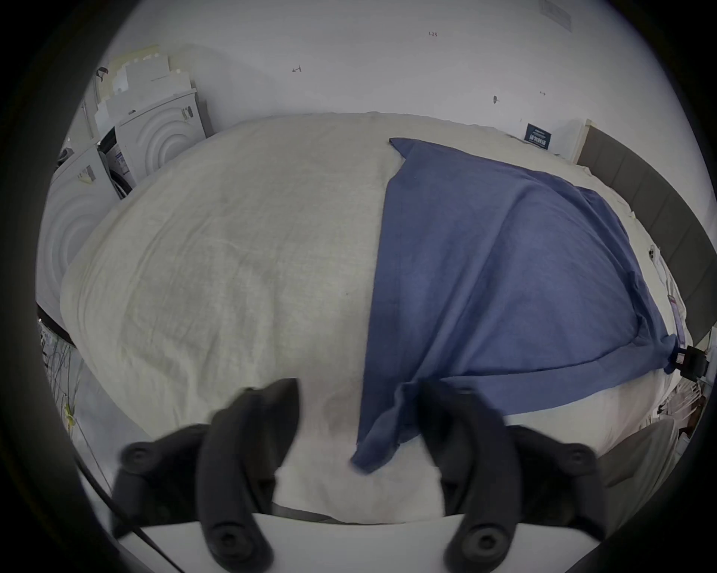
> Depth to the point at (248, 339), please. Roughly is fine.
Roughly 14cm
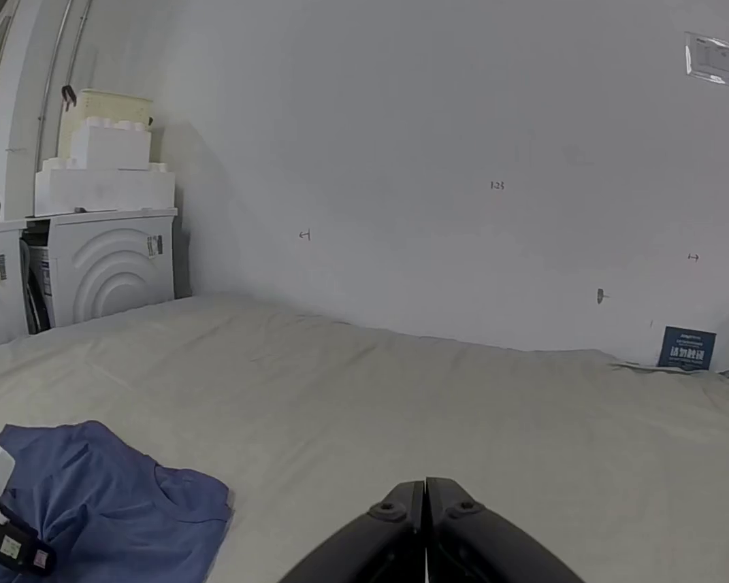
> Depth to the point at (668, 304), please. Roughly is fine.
Roughly 88cm
